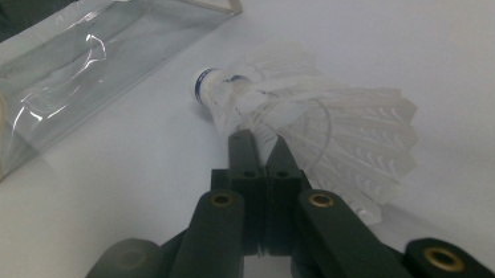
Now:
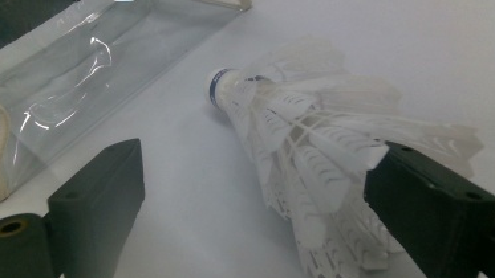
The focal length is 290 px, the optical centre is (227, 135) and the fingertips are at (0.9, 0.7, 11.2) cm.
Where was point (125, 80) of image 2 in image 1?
[118, 75]
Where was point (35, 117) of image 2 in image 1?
[30, 106]
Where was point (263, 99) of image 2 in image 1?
[235, 98]
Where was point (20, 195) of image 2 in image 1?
[13, 179]
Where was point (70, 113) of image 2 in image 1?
[63, 104]
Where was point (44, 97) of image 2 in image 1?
[40, 88]
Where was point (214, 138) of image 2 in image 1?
[197, 132]
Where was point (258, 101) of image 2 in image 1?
[232, 99]
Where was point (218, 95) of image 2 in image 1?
[202, 94]
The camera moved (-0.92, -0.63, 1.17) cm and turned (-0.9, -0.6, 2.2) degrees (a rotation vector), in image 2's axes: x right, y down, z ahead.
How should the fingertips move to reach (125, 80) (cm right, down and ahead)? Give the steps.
Same point in image 1: (118, 75)
Lens distortion: small
With the camera's turn undone = (118, 75) rotated by (0.9, 0.6, -2.2) degrees = (119, 75)
Parallax in x = 119 - 125 = -6 px, too small to triangulate
Depth by eye ~ 24.2 cm
Right of the camera = (x - centre x) * depth / focal length = (125 - 227) * 24.2 / 290 = -8.5 cm
Down from the camera = (y - centre y) * depth / focal length = (80 - 135) * 24.2 / 290 = -4.6 cm
From the fingertips = (right, down, depth) - fingertips = (-8.5, -4.6, 24.2) - (0.9, 0.7, 11.2) = (-9.4, -5.3, 13.0) cm
If I closed now, would that point be between the fingertips? no
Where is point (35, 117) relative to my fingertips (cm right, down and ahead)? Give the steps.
Same point in image 1: (30, 106)
Lens distortion: small
With the camera's turn undone = (30, 106) rotated by (0.9, 0.6, -2.2) degrees = (33, 109)
Parallax in y = 109 - 117 = -8 px, too small to triangulate
Depth by eye ~ 24.6 cm
Right of the camera ~ -16.5 cm
Down from the camera ~ -1.6 cm
From the fingertips = (right, down, depth) - fingertips = (-16.5, -1.6, 24.6) - (0.9, 0.7, 11.2) = (-17.4, -2.3, 13.4) cm
If I closed now, would that point be between the fingertips? no
